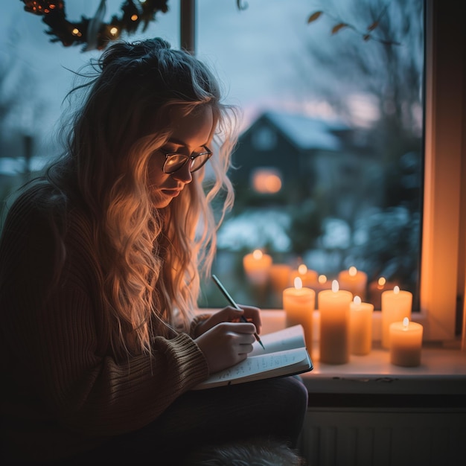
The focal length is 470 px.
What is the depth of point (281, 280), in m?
1.439
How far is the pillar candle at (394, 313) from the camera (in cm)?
126.1
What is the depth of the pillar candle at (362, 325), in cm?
125.3
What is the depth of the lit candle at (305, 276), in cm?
139.0
